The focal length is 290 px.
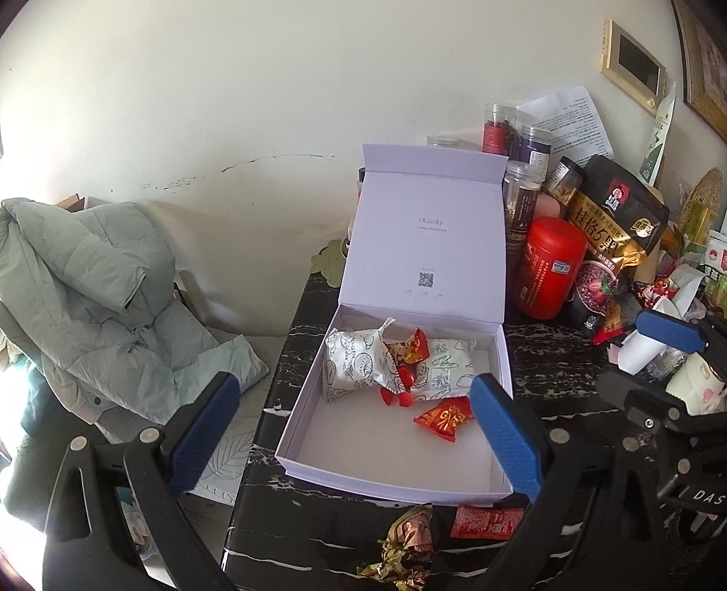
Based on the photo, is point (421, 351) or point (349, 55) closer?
point (421, 351)

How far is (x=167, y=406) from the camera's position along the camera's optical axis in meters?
0.508

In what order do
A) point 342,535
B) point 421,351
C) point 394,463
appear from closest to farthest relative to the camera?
1. point 342,535
2. point 394,463
3. point 421,351

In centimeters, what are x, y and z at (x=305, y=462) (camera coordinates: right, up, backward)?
(-6.2, -18.2, -27.6)

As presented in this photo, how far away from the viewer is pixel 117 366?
42.1 centimetres

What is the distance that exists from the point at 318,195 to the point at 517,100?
451 millimetres

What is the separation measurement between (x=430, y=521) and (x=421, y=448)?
0.286 feet

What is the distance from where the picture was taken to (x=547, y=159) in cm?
38.5

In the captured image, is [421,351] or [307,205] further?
[307,205]

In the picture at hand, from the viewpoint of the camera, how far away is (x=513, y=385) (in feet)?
1.128

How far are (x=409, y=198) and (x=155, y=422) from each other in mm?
676

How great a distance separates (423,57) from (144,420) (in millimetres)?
959

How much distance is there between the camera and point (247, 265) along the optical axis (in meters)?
0.707

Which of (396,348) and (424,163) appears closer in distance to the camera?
(396,348)

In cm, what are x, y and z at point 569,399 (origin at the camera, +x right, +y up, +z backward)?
(28.9, -14.7, -31.2)

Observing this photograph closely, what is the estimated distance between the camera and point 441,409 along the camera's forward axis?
30.2cm

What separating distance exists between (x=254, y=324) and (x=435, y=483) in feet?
2.396

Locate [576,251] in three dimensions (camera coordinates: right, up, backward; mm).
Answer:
(318, 63, -343)

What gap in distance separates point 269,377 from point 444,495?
1.909 ft

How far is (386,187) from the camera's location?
0.433 meters

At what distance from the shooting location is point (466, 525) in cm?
21.0

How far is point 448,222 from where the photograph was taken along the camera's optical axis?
0.401 m

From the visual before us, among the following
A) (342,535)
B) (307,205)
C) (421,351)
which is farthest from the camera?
(307,205)
